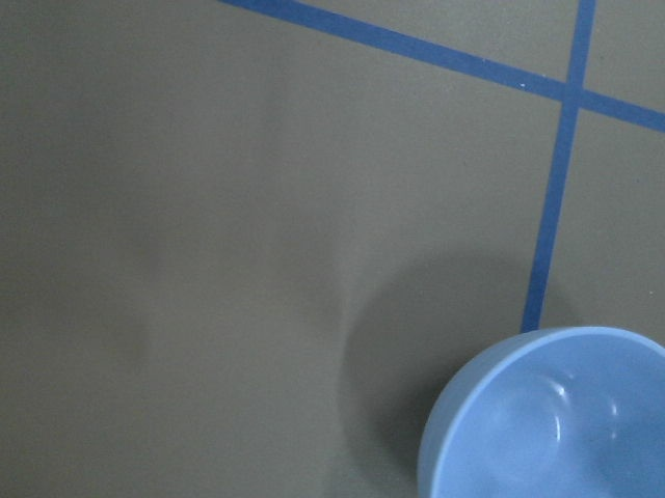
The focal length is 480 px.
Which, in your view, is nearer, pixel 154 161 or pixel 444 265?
pixel 154 161

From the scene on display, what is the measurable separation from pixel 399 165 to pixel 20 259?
0.564 feet

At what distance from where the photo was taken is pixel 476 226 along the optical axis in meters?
0.24

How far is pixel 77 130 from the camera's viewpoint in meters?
0.20

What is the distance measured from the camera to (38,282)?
0.20m

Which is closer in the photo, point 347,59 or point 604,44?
point 347,59

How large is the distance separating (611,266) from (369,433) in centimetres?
15.6

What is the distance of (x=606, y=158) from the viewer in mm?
255

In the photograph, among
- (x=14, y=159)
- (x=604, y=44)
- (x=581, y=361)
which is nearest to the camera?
(x=14, y=159)

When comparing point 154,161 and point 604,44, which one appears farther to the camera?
point 604,44

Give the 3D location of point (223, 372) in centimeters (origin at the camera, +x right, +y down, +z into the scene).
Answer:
(-4.9, 5.5, 21.9)

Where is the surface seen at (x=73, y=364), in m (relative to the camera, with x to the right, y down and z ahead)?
(-0.111, 0.049, 0.207)

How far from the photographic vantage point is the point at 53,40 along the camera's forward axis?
0.20 metres

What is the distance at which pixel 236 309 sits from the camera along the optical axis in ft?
0.72

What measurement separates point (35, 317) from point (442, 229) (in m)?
0.19

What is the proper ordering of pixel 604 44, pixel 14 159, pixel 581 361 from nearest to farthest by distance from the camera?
pixel 14 159
pixel 581 361
pixel 604 44

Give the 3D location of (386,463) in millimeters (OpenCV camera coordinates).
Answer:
(26, 104, 236)

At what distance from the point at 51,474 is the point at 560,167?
0.921ft

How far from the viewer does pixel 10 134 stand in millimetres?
199

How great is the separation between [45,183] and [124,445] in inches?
4.66

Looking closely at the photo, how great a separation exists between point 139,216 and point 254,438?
113mm

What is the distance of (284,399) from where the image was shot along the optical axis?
0.23 meters

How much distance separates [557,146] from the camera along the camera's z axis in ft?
0.82
